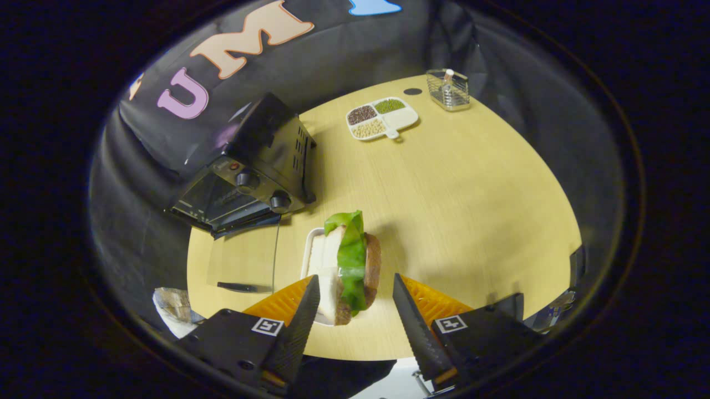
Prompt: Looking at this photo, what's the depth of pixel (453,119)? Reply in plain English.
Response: 13.5 inches.

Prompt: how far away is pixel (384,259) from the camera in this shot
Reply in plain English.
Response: About 10.5 inches.

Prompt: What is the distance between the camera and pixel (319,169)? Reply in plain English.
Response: Maybe 15.3 inches.

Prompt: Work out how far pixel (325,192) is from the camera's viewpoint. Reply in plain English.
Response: Estimated at 14.1 inches.

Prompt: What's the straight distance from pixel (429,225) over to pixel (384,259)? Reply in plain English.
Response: Approximately 3.6 inches.

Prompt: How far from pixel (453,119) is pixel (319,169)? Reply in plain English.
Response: It's about 13.7 inches.

